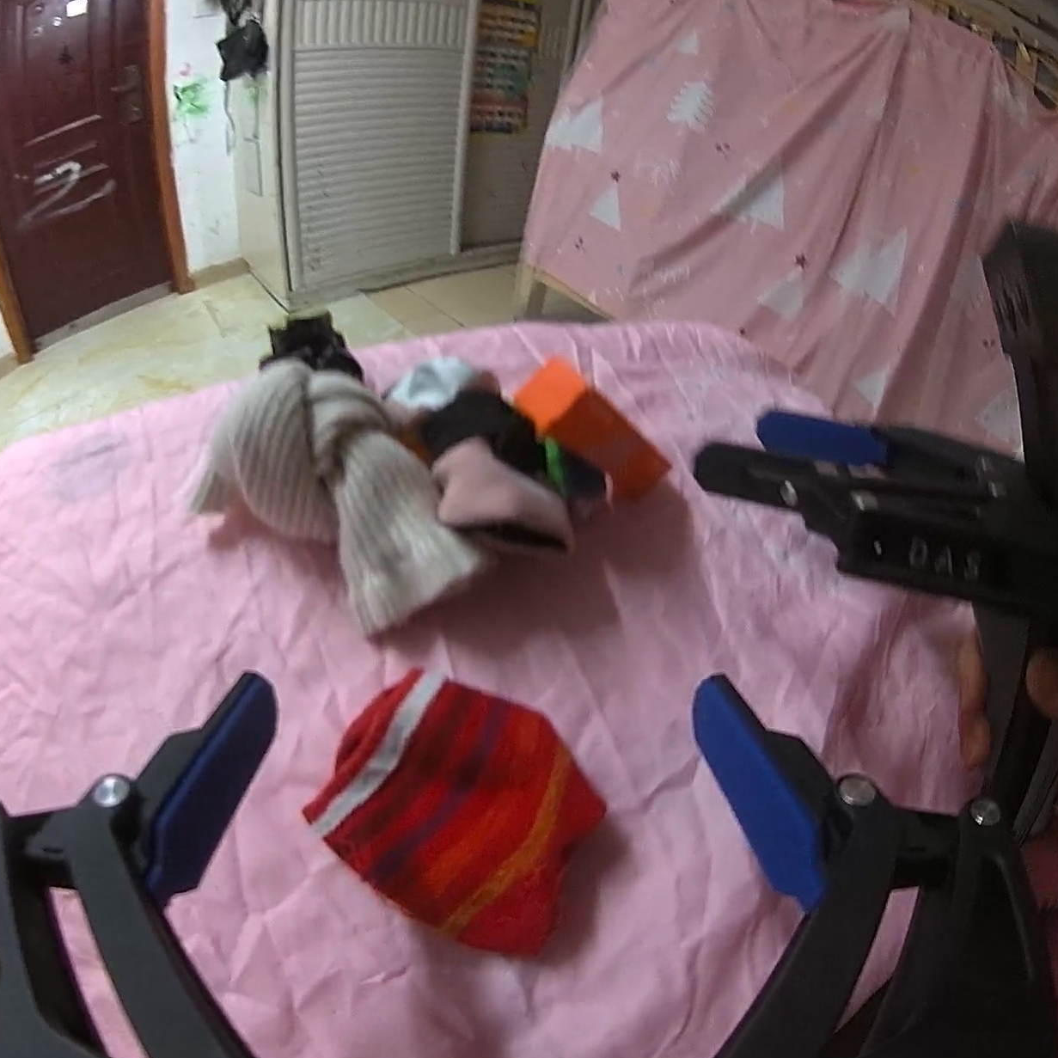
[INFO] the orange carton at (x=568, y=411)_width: 23mm.
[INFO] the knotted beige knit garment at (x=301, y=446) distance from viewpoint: 173mm.
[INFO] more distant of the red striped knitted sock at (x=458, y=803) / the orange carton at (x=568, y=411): The orange carton.
